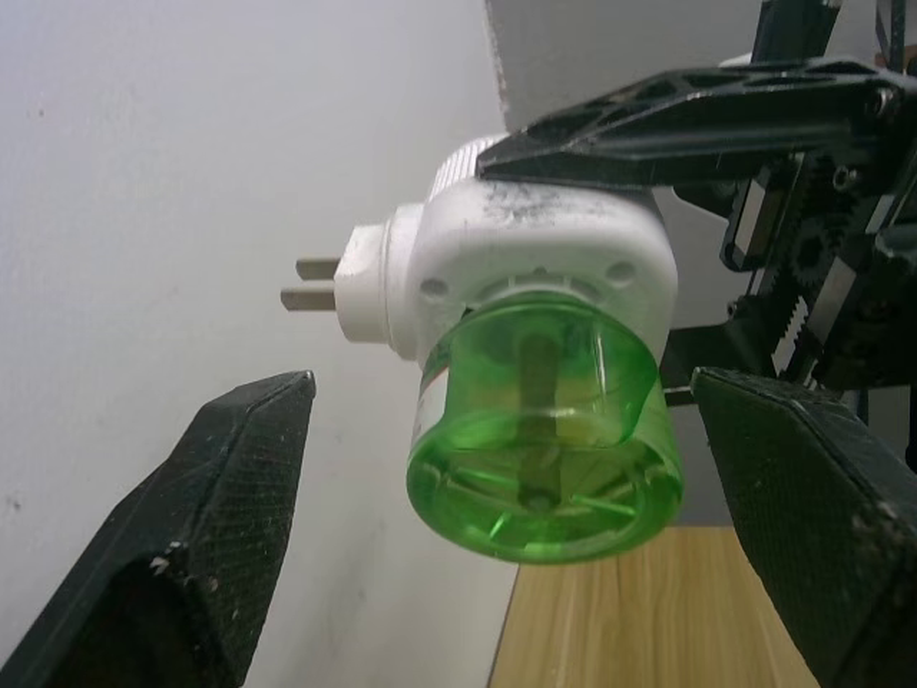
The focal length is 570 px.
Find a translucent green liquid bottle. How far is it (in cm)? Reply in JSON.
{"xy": [546, 462], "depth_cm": 8.6}
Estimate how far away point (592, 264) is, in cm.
9.3
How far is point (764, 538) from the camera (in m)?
0.080
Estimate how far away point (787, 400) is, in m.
0.078
